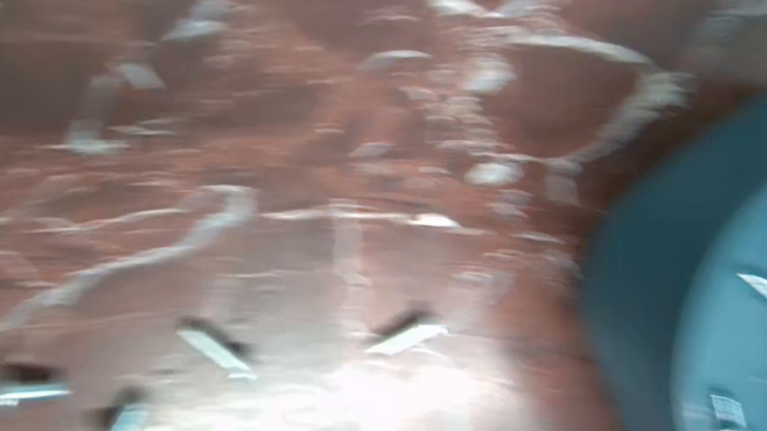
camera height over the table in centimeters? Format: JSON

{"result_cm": 17.9}

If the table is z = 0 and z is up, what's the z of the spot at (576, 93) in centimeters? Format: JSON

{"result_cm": 0.0}

